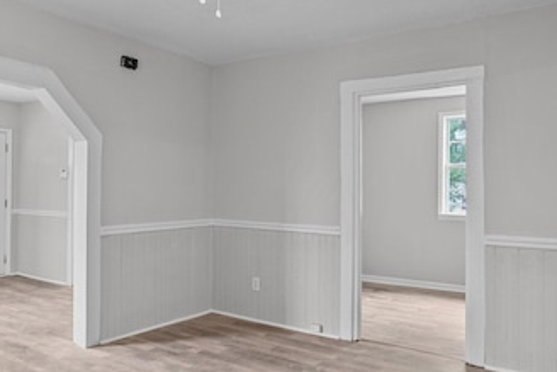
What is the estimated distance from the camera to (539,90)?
148 inches

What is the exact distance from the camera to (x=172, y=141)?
4.69m

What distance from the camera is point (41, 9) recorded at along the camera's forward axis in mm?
3472

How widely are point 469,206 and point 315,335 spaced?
1660 millimetres

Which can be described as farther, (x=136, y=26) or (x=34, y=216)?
(x=34, y=216)

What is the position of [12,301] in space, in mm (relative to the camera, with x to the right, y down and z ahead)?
(-2872, 1248, 5182)

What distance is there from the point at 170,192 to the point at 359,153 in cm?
171

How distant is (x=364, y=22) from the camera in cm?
402

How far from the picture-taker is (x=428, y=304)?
587cm

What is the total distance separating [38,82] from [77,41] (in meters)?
0.51

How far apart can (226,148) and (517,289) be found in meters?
2.75

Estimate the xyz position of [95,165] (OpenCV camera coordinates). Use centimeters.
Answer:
(-144, -16, 388)

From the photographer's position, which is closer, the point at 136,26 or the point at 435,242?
the point at 136,26

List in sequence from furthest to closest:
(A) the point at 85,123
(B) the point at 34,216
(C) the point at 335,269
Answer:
(B) the point at 34,216, (C) the point at 335,269, (A) the point at 85,123

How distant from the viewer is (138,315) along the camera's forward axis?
4.30 m

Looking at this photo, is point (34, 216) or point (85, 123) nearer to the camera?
point (85, 123)

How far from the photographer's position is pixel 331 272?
452 cm

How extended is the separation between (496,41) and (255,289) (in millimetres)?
2842

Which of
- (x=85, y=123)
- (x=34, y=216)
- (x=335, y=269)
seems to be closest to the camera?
(x=85, y=123)

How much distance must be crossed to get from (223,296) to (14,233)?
3.51 meters

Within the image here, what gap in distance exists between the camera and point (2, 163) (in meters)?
6.58

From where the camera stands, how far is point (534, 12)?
3794mm

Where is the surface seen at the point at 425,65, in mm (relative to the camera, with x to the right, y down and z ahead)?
(1096, -923, 4159)
